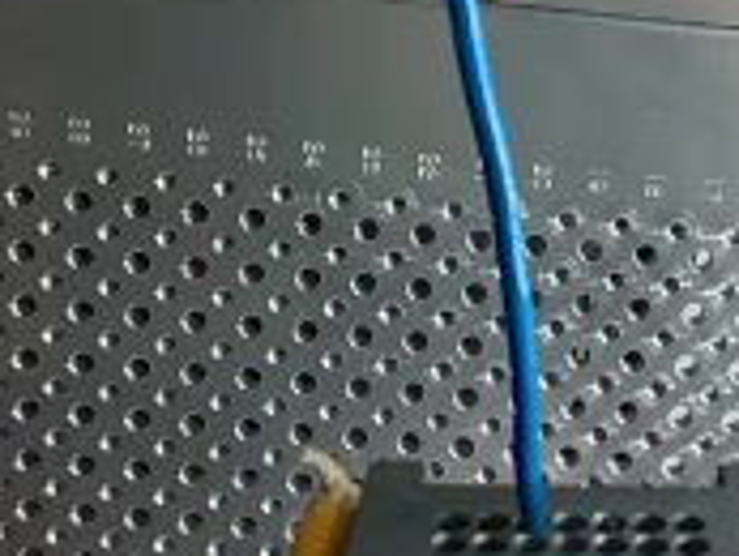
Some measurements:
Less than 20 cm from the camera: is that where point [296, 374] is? no
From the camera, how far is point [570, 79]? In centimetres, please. Maybe 43.7 cm.
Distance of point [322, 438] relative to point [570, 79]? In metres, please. 0.161 m or so.
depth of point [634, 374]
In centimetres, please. 46.2 cm from the camera.
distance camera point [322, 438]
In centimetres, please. That's 48.4 cm.
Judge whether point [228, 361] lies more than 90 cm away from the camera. no
